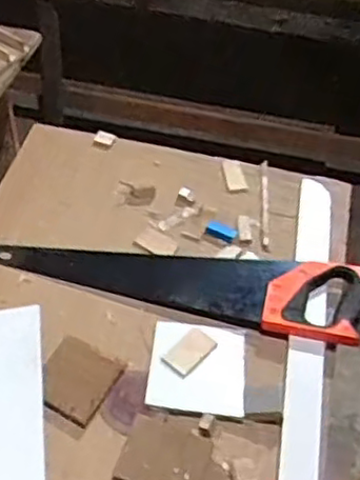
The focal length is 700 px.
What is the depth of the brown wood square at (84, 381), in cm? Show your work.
Opposite edges: (95, 349), (57, 413)
True size ≈ 9.1 cm
Size in pixels = sqrt((95 - 57)^2 + (413 - 349)^2) = 74 px
Distance from the camera = focal length * true size / size in pixels = 700 * 9.1 / 74 = 86.1 cm
